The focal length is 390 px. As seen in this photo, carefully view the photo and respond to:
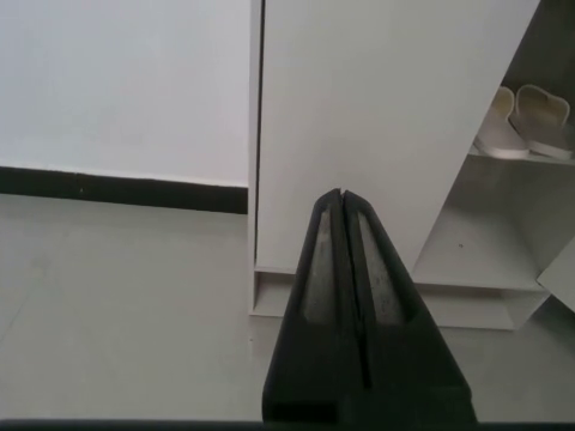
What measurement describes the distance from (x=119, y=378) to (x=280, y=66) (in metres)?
0.602

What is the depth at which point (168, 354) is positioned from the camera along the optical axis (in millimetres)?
740

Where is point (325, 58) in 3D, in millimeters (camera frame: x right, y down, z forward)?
(41, -170, 422)

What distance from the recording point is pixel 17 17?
71.8cm

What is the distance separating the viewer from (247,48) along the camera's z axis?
2.382 feet

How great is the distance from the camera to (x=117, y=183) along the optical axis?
94.3cm

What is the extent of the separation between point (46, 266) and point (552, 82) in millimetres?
1097

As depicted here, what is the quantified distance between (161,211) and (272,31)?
668 mm

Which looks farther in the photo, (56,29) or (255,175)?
(56,29)

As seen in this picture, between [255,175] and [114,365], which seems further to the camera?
[114,365]

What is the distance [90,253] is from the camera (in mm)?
883

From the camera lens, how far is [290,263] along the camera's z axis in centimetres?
65.9

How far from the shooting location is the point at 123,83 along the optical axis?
0.785 metres

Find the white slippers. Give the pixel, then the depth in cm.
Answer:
[524, 120], 63.7 cm

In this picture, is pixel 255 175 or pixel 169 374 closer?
pixel 255 175

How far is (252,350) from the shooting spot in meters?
0.758

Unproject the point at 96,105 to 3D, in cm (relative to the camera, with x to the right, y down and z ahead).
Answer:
(-38.9, -22.4, 82.2)

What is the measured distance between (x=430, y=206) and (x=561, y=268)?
318 mm
